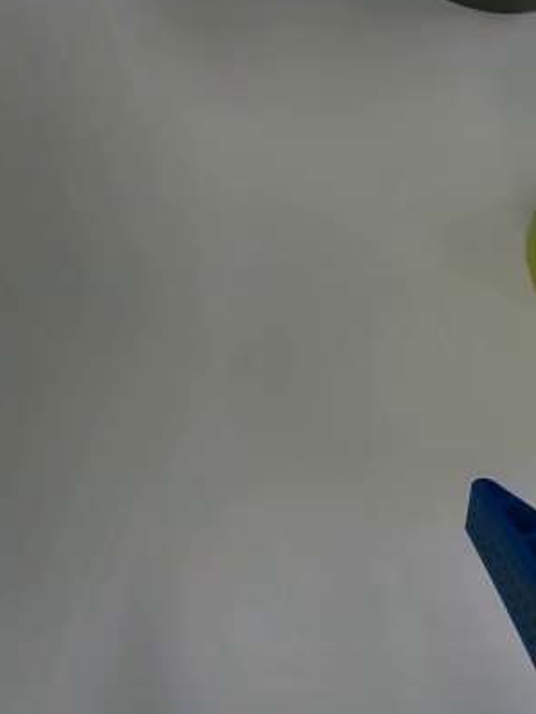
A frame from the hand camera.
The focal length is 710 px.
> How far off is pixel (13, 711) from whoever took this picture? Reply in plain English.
The camera is 26.8cm from pixel (13, 711).
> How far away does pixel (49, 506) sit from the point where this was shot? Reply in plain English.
30.3cm.
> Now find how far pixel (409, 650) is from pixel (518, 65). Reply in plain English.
~40.2cm
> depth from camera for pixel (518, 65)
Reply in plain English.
50.5cm, roughly.
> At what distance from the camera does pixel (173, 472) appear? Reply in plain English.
Close to 32.3cm.
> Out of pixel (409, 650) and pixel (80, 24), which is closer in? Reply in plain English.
Pixel (409, 650), it seems.
